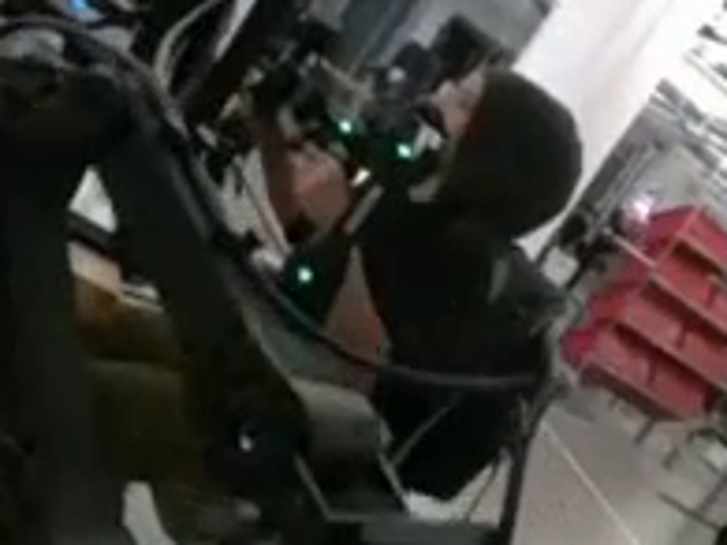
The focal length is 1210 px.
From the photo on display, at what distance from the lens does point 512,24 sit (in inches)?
207.98

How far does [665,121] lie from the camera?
5.332 m

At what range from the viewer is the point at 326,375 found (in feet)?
1.816

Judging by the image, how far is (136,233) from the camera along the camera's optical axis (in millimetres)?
590

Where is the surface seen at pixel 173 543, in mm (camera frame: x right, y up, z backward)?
(-98, -141, -630)

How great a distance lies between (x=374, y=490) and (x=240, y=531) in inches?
2.45

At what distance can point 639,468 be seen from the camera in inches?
205.61

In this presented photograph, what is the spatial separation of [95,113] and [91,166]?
0.030 meters

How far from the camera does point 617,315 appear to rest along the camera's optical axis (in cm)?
525.4

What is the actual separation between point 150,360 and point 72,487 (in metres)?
0.087

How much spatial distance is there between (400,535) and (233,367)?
0.105m

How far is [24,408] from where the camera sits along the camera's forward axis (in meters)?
0.606

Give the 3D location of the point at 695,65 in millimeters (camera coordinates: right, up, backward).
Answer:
(1457, 900, -5299)

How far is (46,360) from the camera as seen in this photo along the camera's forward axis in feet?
2.015

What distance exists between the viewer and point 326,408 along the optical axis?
0.527m

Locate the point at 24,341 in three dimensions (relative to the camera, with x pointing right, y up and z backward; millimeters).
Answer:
(-164, -36, -615)
